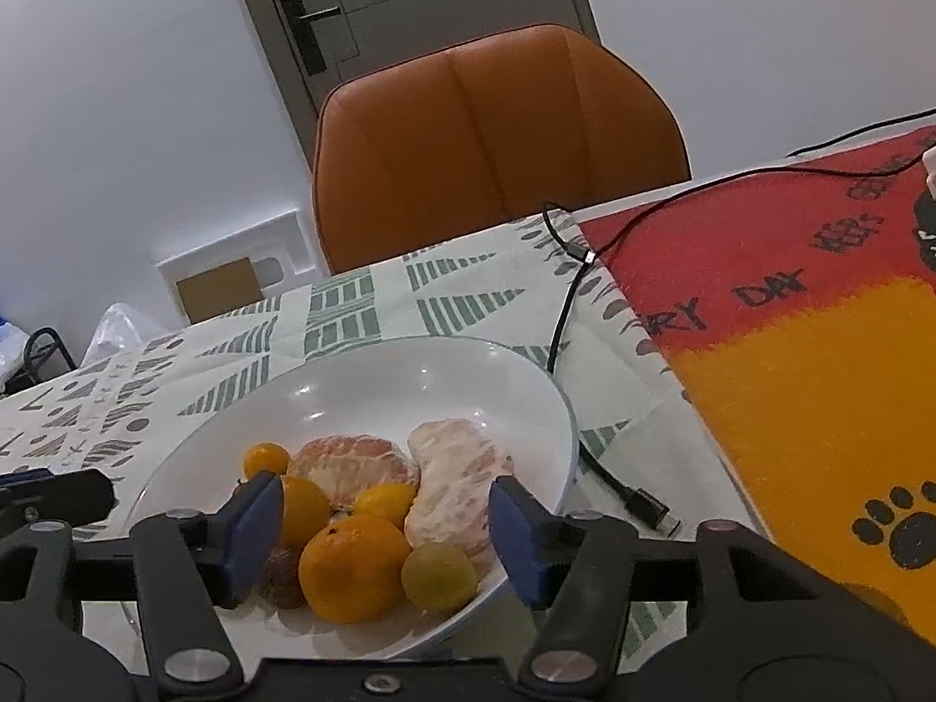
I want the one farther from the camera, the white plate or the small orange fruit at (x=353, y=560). the white plate
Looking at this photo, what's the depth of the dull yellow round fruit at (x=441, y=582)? 20 centimetres
